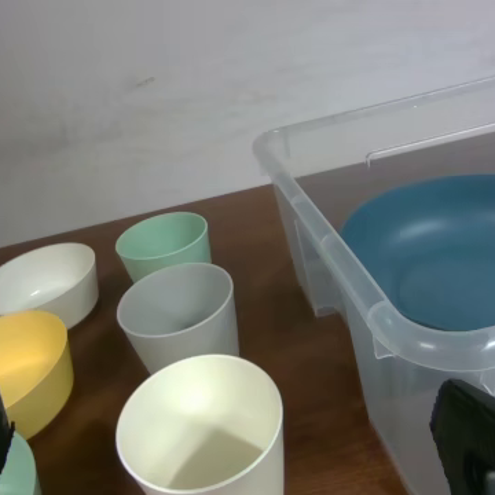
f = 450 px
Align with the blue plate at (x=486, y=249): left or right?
Right.
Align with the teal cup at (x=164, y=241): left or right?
Left.
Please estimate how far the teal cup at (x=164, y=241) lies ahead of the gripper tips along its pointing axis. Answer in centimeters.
29.0 cm.
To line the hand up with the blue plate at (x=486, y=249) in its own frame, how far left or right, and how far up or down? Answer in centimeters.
Right by 21.1 cm; down by 8.7 cm.
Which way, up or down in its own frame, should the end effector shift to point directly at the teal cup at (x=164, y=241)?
Down.
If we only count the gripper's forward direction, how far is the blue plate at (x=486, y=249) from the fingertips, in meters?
0.252 m.
